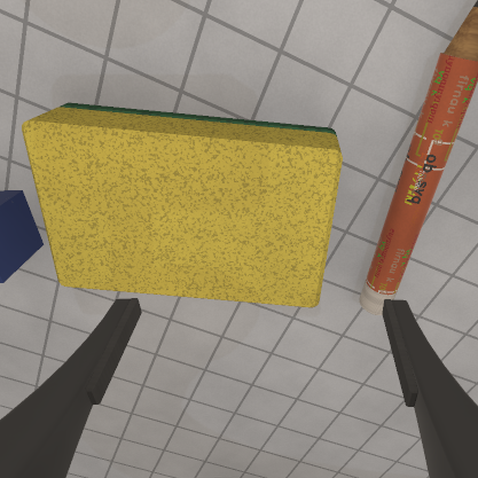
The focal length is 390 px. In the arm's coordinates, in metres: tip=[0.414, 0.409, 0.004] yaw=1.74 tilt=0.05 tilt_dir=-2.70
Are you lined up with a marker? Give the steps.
Marker: at (426, 156)
Spot straight below the gripper: (269, 242)
Error right in the image ≈ 0.059 m
Error up in the image ≈ 0.030 m
Image right, in the arm's axes = (cos(yaw), sin(yaw)) = (cos(1.74), sin(1.74)) = (-0.168, 0.986)
Image up, in the arm's axes = (-sin(yaw), cos(yaw)) = (-0.986, -0.168)
Move = error right × image right + error up × image up = 0.059 × (-0.168, 0.986) + 0.030 × (-0.986, -0.168) = (-0.039, 0.053) m
Target = tip + move = (0.414, 0.409) + (-0.039, 0.053) = (0.375, 0.462) m
Length of the move = √((-0.039)² + 0.053²) = 0.066 m
Lined up (within 0.02 m)? 0.066 ≥ 0.02, so no
